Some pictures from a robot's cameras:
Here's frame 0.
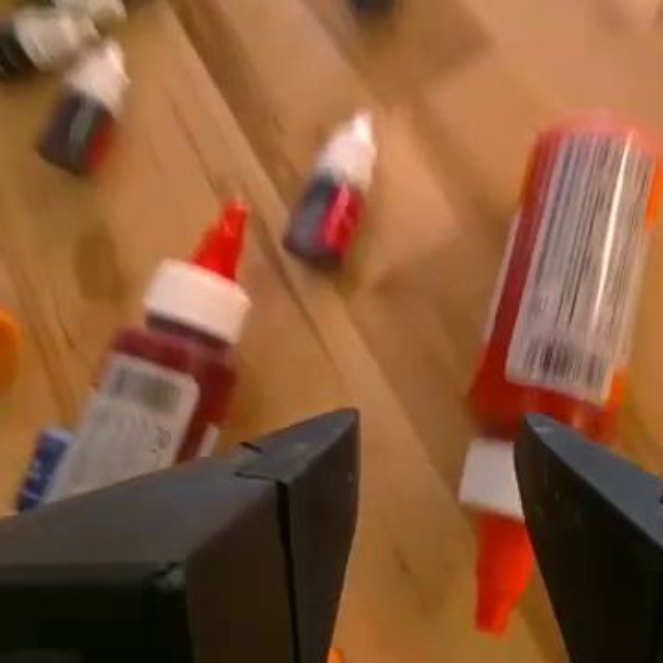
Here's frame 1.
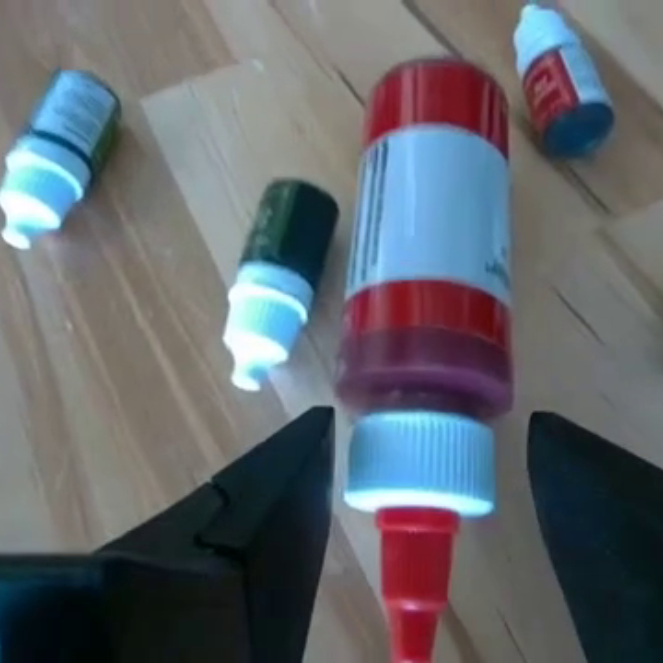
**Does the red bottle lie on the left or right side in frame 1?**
right

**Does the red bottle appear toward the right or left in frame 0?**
left

